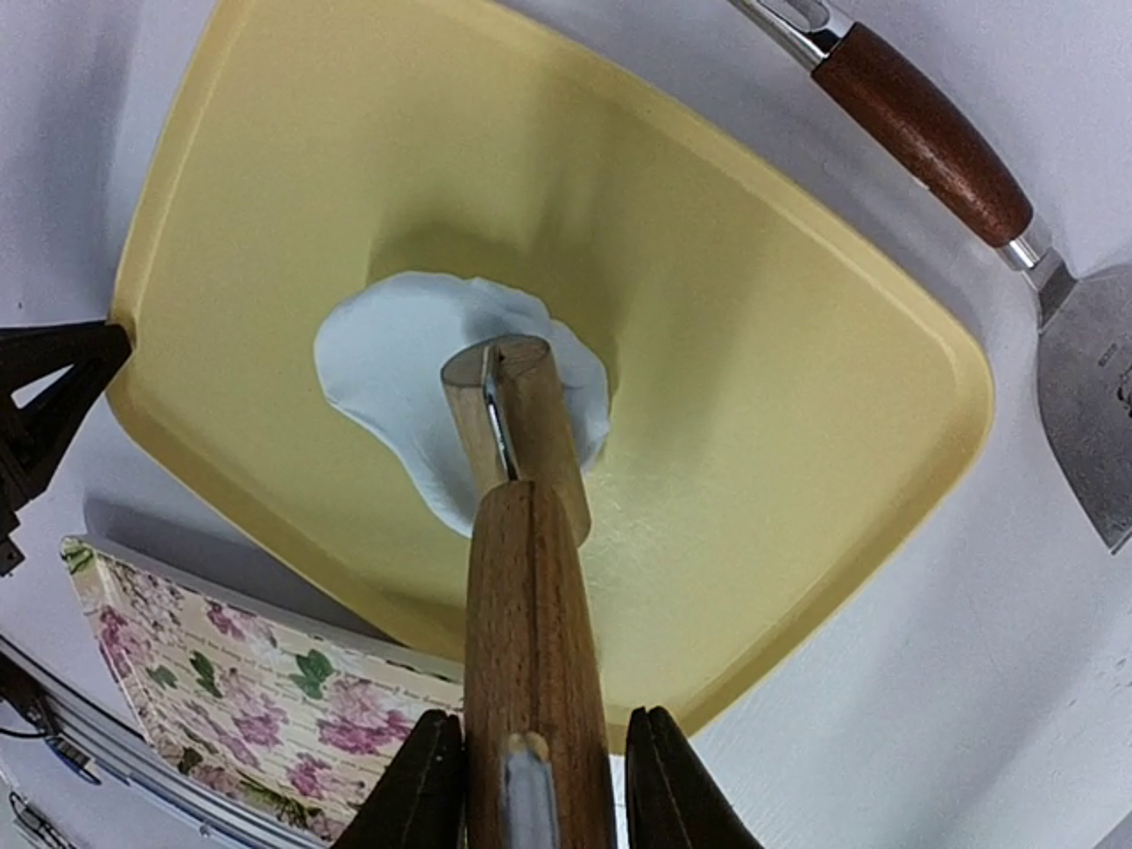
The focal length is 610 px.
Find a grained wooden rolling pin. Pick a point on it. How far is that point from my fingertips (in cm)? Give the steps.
Where the fingertips would meet: pixel (567, 730), depth ≈ 9.4 cm
Grained wooden rolling pin: pixel (540, 791), depth ≈ 7.1 cm
Ahead = object depth − fingertip depth = 7.1 − 9.4 = -2.3 cm
Right of the fingertips ≈ -0.4 cm
Down from the fingertips ≈ -0.3 cm
Straight-line distance = √(ahead² + right² + down²) = √((-2.3)² + (-0.4)² + (-0.3)²) = 2.4 cm
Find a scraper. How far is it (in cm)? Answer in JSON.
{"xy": [858, 69], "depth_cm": 13.4}
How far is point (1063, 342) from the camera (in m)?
0.158
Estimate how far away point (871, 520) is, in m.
0.198
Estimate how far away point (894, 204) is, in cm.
16.2
